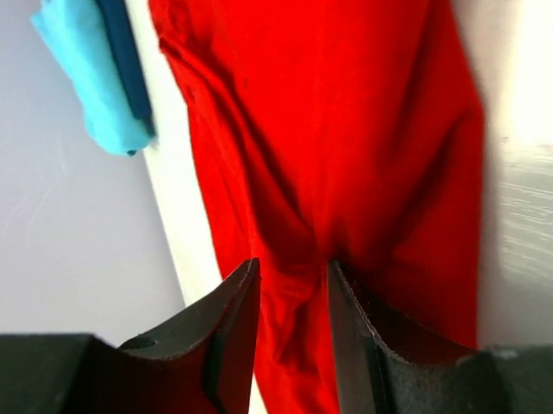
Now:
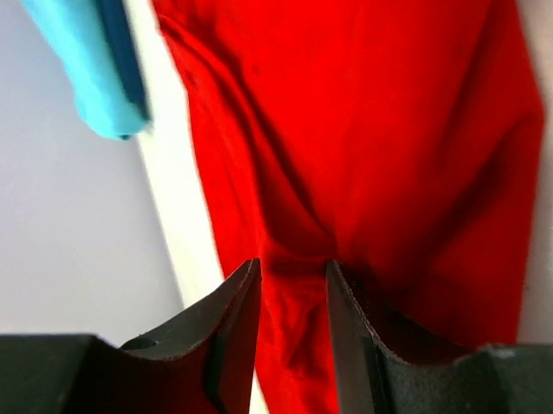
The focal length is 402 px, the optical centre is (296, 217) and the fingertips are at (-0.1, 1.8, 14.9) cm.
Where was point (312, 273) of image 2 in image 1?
[297, 270]
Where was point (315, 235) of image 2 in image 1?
[300, 234]
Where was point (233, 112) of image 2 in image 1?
[227, 122]
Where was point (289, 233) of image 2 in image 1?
[277, 233]
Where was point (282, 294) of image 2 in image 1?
[269, 292]
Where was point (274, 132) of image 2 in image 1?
[264, 138]
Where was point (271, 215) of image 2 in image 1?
[262, 217]
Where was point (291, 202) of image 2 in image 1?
[278, 203]
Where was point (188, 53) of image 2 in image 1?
[187, 70]
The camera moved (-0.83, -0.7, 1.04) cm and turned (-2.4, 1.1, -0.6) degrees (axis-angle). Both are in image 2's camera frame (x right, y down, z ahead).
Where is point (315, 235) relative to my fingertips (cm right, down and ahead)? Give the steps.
Same point in image 1: (300, 234)
Lens distortion: small
Corrected for the turn = (300, 234) rotated by (2.4, -1.1, 0.6) degrees = (292, 217)
Disparity in x = 292 − 315 = -23 px
Pixels from centre = 292 − 296 = -4 px
Depth = (focal length × move right − pixels from centre × move ahead) / disparity = (402 × (-0.83) − (-4) × 1.04) / (-23) = (-333.66 − (-4.16)) / (-23) = -329.5 / (-23) = 14.3 cm
Right of the camera = (x − centre x) × depth / focal length = (315 − 296) × 14.3 / 402 = 0.7 cm
Down from the camera = (y − centre y) × depth / focal length = (235 − 217) × 14.3 / 402 = 0.6 cm
Offset = (right, down, depth) − fingertips = (0.7, 0.6, 14.3) − (-0.1, 1.8, 14.9) = (0.8, -1.2, -0.6) cm
Is that point where the fingertips would close? maybe
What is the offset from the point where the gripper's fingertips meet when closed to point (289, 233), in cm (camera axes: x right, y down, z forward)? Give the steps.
Same point in image 1: (277, 233)
Lens distortion: small
Corrected for the turn = (277, 233) rotated by (2.4, -1.1, 0.6) degrees = (269, 216)
Disparity in x = 269 − 289 = -20 px
Pixels from centre = 269 − 296 = -27 px
Depth = (focal length × move right − pixels from centre × move ahead) / disparity = (402 × (-0.83) − (-27) × 1.04) / (-20) = (-333.66 − (-28.08)) / (-20) = -305.58 / (-20) = 15.3 cm
Right of the camera = (x − centre x) × depth / focal length = (289 − 296) × 15.3 / 402 = -0.3 cm
Down from the camera = (y − centre y) × depth / focal length = (233 − 217) × 15.3 / 402 = 0.6 cm
Offset = (right, down, depth) − fingertips = (-0.3, 0.6, 15.3) − (-0.1, 1.8, 14.9) = (-0.2, -1.2, 0.4) cm
Is that point where the fingertips would close? maybe
